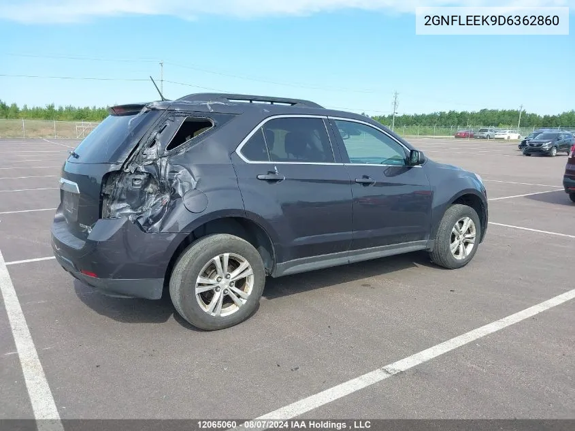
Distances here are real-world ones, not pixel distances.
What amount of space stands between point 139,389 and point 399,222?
309 cm

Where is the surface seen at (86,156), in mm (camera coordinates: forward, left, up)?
(4203, 1676, 494)

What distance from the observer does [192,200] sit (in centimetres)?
385

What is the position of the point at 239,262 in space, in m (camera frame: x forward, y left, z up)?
(4.18, 0.40, -0.39)

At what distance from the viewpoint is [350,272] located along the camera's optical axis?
18.8 feet

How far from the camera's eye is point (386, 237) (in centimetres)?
515

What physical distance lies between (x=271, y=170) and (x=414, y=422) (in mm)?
2276

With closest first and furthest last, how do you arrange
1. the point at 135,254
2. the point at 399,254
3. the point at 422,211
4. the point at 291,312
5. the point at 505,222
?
the point at 135,254, the point at 291,312, the point at 422,211, the point at 399,254, the point at 505,222

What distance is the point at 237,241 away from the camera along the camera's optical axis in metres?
4.10

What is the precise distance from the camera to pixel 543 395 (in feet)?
10.3

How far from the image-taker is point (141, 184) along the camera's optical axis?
149 inches

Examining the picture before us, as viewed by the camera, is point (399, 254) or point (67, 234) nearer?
point (67, 234)

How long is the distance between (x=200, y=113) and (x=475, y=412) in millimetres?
2955

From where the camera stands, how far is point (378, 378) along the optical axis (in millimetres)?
3346

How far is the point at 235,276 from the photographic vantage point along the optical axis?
13.6ft

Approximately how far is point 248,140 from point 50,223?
5.34 metres

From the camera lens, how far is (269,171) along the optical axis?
4.27 meters

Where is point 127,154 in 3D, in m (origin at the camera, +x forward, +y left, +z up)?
(3.86, 1.22, 0.46)

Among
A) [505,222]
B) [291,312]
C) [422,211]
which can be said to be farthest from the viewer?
[505,222]

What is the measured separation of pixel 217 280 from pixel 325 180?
1350mm

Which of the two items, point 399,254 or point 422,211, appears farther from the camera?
point 399,254

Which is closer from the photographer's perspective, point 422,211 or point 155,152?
point 155,152

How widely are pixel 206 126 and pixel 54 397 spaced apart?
7.46 feet
